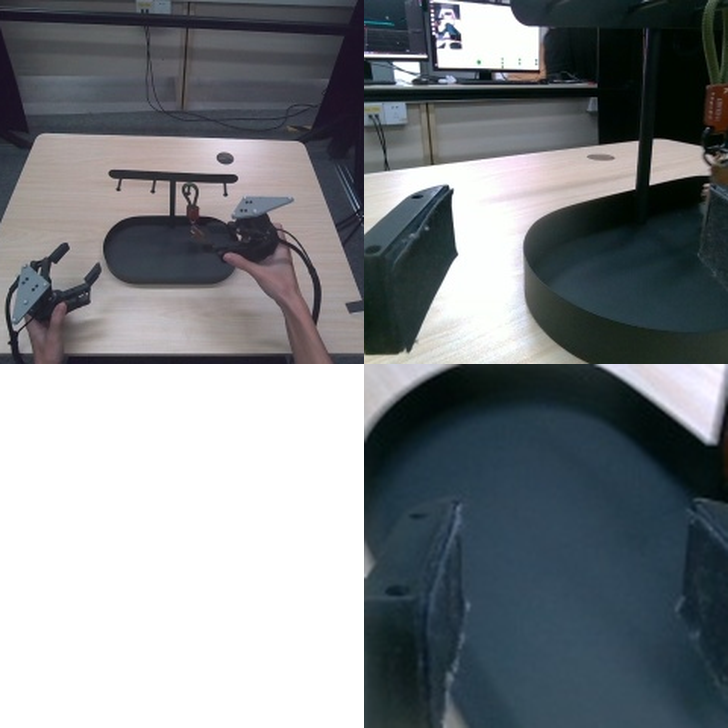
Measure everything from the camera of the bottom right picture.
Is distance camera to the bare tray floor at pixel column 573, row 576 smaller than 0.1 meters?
No.
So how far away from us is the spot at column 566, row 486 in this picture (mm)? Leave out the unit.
290
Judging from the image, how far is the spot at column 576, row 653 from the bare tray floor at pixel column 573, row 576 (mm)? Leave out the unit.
36
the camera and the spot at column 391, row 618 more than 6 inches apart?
No.
